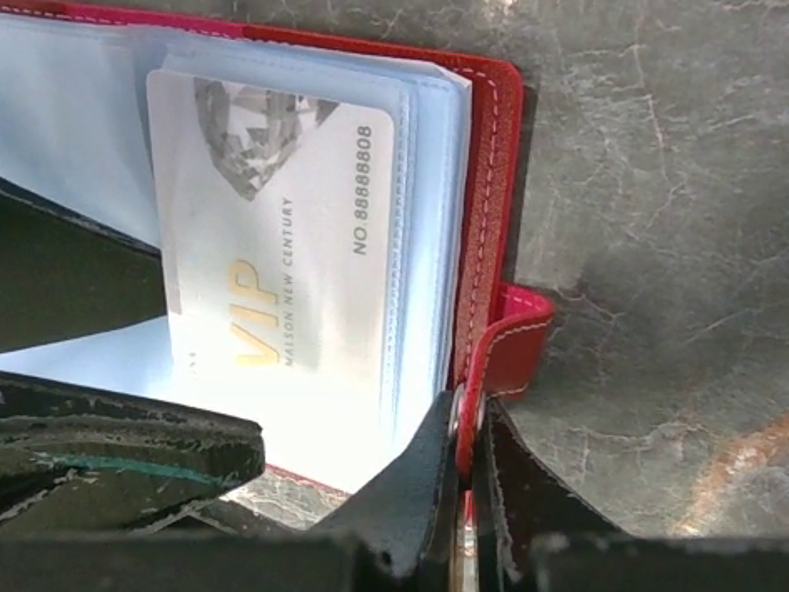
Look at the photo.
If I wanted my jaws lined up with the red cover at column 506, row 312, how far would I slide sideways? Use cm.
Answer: right by 0.7
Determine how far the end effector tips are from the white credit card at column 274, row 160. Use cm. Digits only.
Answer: 6.3
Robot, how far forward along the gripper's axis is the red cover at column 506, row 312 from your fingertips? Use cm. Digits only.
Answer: 1.1
